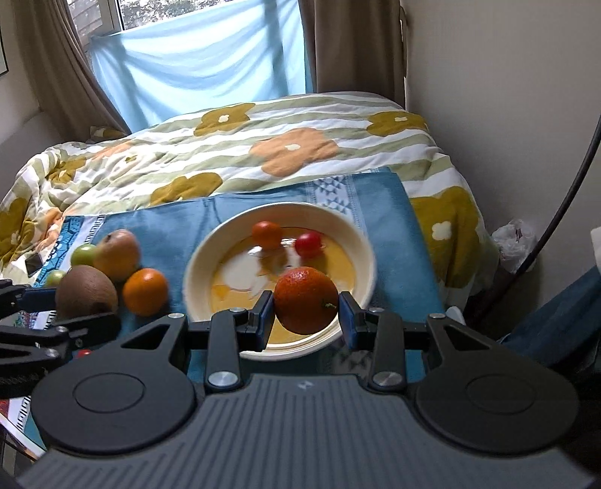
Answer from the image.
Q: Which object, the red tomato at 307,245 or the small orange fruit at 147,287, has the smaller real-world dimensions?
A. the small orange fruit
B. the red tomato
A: B. the red tomato
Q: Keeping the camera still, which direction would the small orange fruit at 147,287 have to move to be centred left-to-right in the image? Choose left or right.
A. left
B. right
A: B. right
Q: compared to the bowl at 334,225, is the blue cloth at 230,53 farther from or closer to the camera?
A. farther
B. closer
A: A. farther
